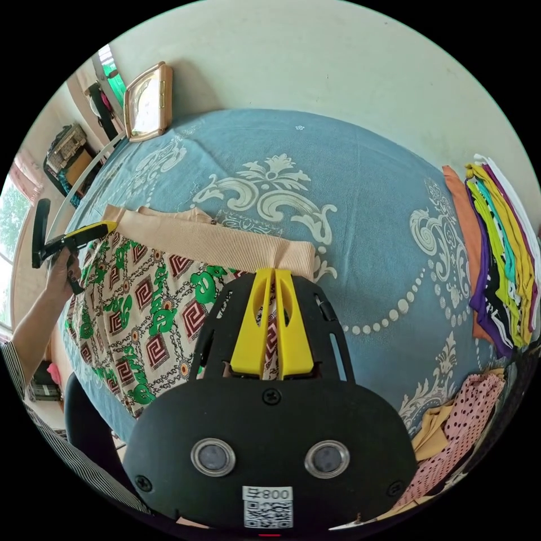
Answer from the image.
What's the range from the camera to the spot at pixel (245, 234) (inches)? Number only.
9.3
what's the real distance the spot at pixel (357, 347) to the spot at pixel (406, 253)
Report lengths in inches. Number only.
7.4
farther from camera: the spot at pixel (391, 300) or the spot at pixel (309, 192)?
spot at pixel (309, 192)
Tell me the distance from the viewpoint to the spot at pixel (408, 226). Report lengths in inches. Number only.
9.2
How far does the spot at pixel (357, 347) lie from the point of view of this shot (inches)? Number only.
7.4
